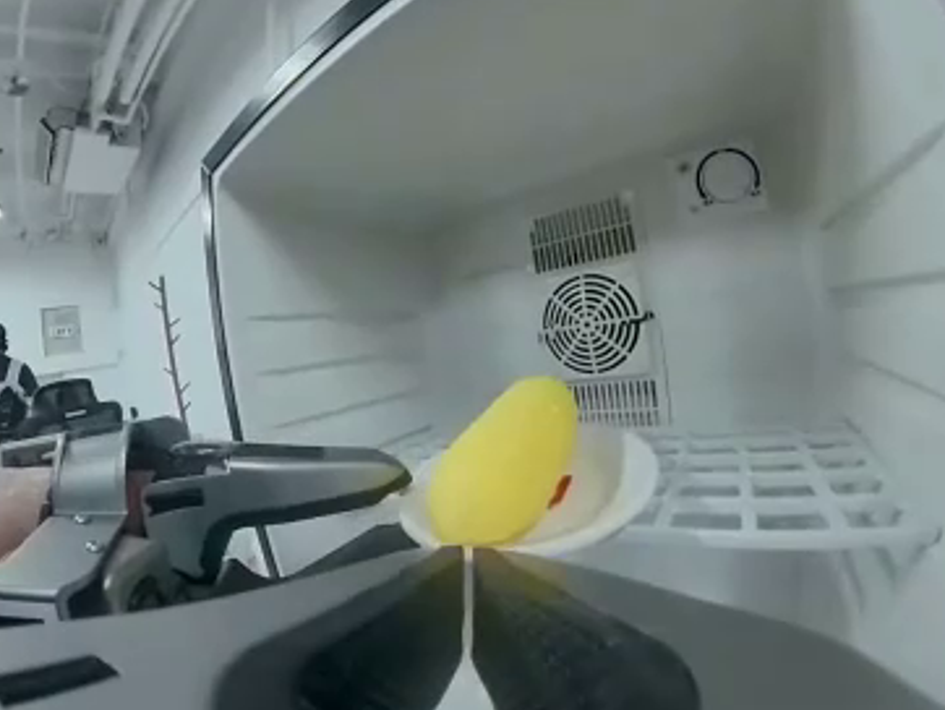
Judging by the image, how wide do you think the fan grille is (centimeters)?
8.3
Taking depth into account, what's the distance between the fan grille at pixel x=591, y=319 and the corn at pixel x=502, y=458 (centimeters)?
19.7
closer one? the fan grille / the corn
corn
